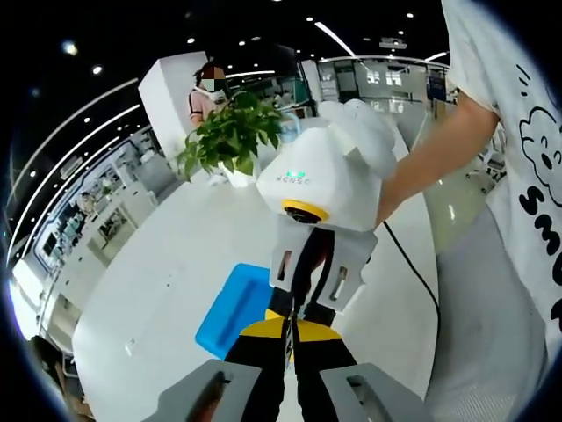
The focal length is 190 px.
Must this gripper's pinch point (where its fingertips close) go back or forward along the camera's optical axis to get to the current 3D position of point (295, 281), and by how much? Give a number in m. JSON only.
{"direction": "forward", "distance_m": 0.032}

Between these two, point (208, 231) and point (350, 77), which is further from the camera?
point (350, 77)

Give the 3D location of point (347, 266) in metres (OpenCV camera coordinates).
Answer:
(0.041, 0.028, 0.132)

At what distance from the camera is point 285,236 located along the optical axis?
158 mm

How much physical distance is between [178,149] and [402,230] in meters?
3.33

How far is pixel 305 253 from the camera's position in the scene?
5.82 inches

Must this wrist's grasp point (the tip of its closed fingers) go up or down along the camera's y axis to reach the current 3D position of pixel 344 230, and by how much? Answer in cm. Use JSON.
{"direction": "up", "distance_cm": 5.7}

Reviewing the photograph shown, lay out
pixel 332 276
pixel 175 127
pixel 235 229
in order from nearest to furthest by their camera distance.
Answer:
pixel 332 276, pixel 235 229, pixel 175 127

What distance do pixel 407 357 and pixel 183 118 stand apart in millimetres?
3298

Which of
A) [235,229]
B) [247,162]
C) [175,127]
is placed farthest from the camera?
[175,127]

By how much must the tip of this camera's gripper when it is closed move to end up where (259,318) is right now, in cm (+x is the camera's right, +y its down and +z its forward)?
(-5.9, 9.6, 17.5)

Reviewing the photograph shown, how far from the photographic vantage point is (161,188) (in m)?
1.85

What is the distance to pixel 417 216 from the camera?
36.9 cm

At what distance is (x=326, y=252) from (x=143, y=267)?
63.5cm

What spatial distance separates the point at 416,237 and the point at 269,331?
0.37 metres

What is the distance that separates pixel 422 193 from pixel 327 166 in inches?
19.18

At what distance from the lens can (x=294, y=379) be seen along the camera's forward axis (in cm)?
20.6

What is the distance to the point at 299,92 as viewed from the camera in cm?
145.3

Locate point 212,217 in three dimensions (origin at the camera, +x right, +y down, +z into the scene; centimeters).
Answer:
(-25.9, -3.7, 57.2)

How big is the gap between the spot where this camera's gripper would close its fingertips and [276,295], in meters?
0.04

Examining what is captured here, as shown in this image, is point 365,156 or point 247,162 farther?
point 247,162

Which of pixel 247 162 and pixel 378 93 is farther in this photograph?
pixel 378 93

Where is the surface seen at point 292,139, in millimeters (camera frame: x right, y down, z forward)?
(4, -335, 641)

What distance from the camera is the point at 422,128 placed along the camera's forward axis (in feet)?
2.29

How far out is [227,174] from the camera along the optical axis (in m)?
0.66

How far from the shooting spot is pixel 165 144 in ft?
8.27

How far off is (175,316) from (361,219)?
0.43 metres
